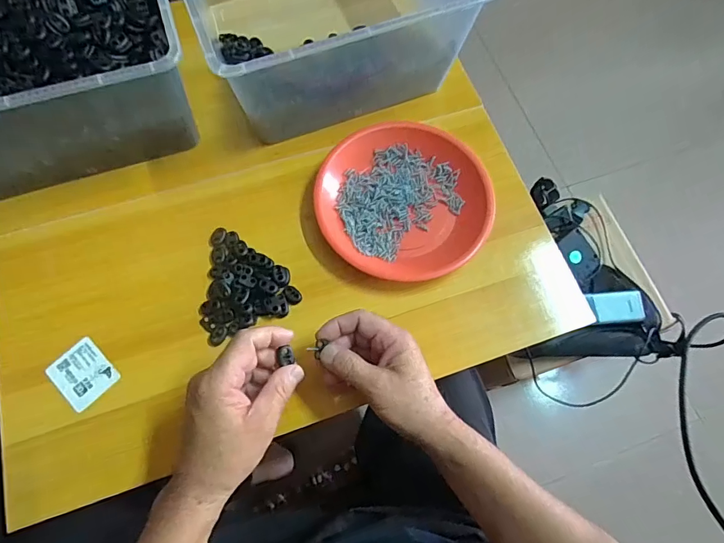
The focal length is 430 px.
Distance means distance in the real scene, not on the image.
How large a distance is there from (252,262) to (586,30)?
134.7 cm

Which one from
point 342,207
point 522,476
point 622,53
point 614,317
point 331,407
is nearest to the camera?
point 522,476

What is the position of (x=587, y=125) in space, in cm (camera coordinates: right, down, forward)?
(68.6, -44.5, 130.1)

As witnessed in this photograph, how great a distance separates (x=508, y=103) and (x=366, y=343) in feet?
3.713

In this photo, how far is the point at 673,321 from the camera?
75.7 centimetres

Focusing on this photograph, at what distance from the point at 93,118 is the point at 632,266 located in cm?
85.0

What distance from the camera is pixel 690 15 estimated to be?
1129 millimetres

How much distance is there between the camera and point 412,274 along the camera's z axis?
452mm

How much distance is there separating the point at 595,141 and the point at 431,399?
49.91 inches

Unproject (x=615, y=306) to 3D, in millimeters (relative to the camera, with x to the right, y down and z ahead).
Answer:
(414, 56, 699)

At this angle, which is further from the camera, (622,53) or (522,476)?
(622,53)

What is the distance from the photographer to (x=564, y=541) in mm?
338

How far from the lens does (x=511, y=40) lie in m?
1.422

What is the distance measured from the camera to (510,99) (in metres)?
1.266

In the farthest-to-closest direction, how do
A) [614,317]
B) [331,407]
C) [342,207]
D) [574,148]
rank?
[574,148] > [614,317] > [342,207] > [331,407]

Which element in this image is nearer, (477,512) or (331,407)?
(477,512)

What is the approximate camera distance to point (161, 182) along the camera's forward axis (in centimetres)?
51.6

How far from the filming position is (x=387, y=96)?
0.523 m

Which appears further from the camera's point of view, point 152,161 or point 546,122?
point 546,122

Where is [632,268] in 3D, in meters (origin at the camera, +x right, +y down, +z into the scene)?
(0.490, -0.005, 0.775)

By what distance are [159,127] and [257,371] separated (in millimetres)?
304

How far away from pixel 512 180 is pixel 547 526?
1.168ft

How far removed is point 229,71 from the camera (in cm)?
37.8
